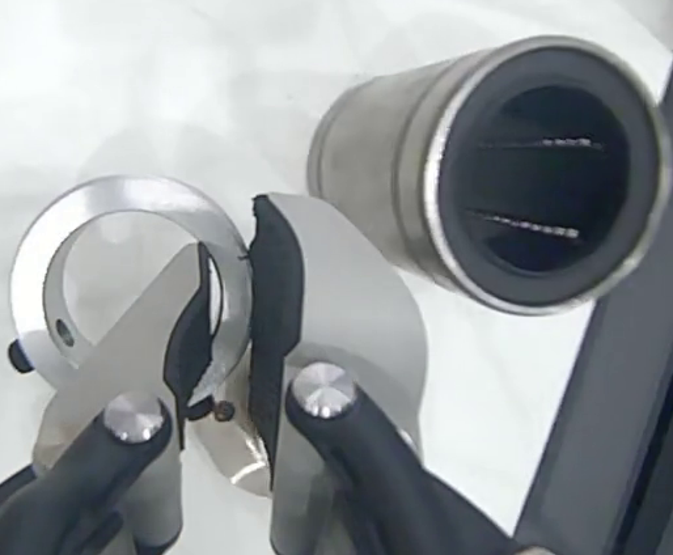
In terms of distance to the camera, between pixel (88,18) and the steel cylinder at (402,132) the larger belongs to pixel (88,18).
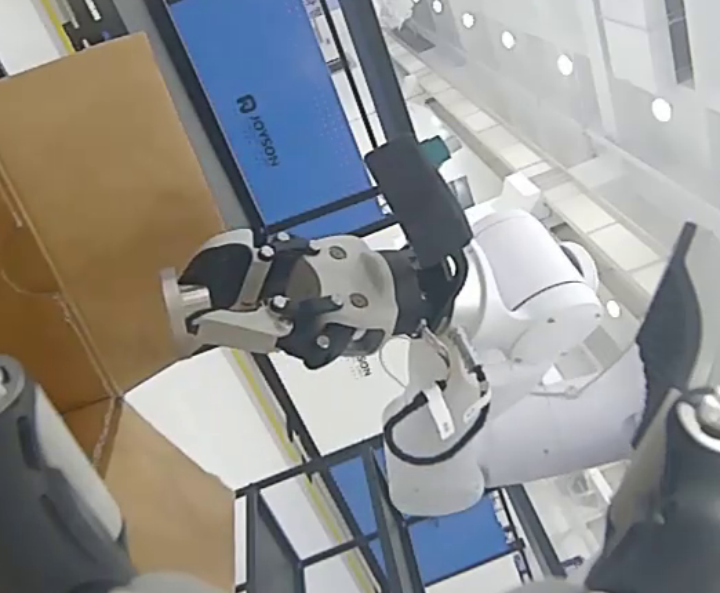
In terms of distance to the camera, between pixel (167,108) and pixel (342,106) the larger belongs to pixel (342,106).
